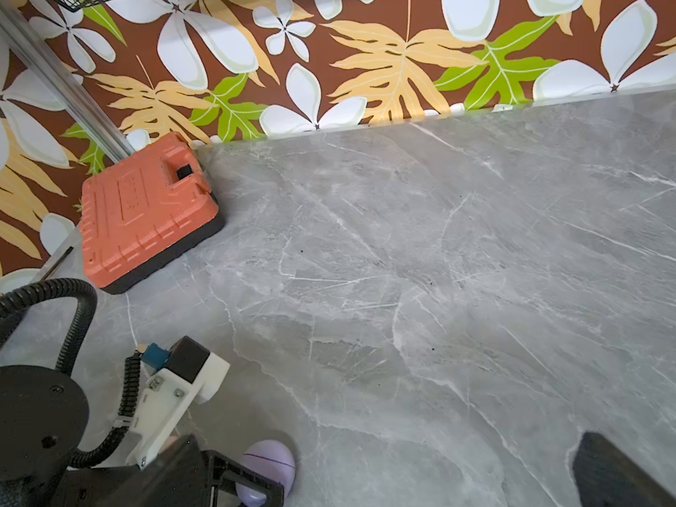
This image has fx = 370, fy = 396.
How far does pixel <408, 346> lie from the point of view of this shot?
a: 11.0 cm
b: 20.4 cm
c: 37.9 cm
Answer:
c
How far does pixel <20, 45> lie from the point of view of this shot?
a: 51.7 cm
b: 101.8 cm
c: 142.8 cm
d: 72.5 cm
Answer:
d
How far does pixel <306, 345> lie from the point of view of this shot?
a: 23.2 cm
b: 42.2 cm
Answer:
b
